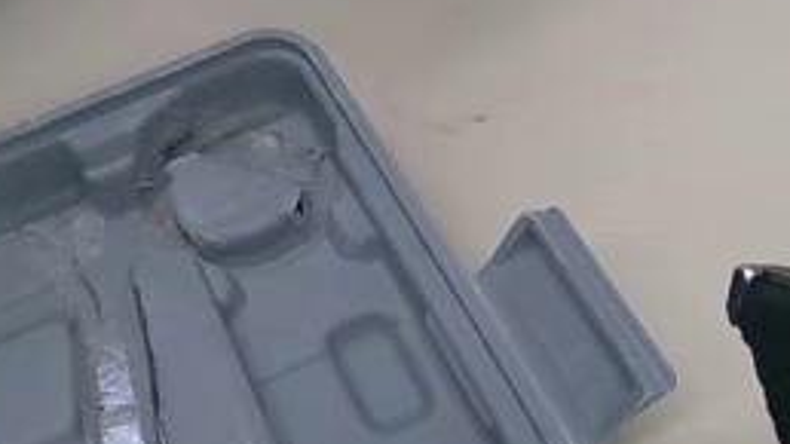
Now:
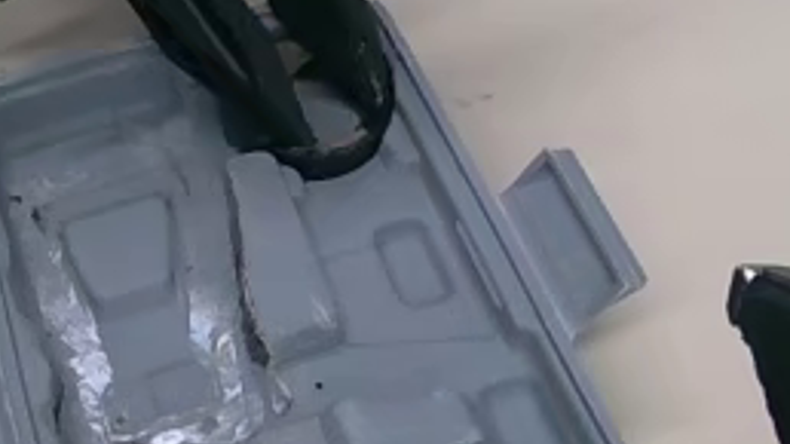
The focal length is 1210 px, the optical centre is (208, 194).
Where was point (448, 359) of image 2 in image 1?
out of view
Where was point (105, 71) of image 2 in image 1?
out of view
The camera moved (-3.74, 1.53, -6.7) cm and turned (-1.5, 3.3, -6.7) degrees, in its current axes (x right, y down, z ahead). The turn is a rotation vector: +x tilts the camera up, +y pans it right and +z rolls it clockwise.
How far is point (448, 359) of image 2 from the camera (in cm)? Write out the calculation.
In image 1: out of view, so can't triangulate
Depth ≈ 30.2 cm
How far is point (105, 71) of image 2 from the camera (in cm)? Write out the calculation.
In image 1: out of view, so can't triangulate
Depth ≈ 35.0 cm
